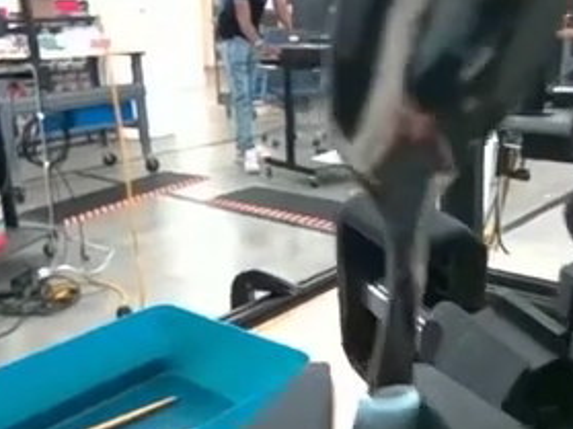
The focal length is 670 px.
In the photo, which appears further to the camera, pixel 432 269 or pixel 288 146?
pixel 288 146

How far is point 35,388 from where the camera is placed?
1.715 feet

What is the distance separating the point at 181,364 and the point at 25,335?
7.746ft

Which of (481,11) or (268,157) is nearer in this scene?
(481,11)

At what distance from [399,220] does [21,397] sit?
1.650 ft

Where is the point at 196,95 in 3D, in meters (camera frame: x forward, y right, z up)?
(6.023, -0.790, 1.039)

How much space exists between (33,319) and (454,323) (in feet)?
9.818

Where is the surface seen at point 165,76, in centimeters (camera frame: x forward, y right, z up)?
(574.9, -101.0, 114.4)

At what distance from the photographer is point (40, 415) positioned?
527 millimetres

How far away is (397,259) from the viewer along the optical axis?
89mm

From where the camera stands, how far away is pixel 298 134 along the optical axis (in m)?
5.459

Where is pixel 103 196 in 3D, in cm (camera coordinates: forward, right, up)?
(467.4, -125.8, 12.0)

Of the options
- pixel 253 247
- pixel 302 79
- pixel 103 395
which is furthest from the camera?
pixel 302 79

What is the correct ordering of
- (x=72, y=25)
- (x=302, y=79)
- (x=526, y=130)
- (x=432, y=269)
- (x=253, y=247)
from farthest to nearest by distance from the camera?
(x=302, y=79) → (x=72, y=25) → (x=253, y=247) → (x=526, y=130) → (x=432, y=269)

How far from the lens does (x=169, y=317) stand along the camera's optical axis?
605mm

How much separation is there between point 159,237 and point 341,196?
128.6 cm

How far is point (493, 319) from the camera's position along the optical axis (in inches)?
5.92

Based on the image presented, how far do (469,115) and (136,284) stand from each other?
3222mm

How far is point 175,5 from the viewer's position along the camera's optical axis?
567.1 cm

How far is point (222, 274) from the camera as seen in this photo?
327.9 cm

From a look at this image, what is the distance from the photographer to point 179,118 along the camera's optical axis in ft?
19.558

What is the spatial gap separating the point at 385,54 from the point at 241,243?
3663 millimetres

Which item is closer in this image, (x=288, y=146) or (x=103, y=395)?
(x=103, y=395)
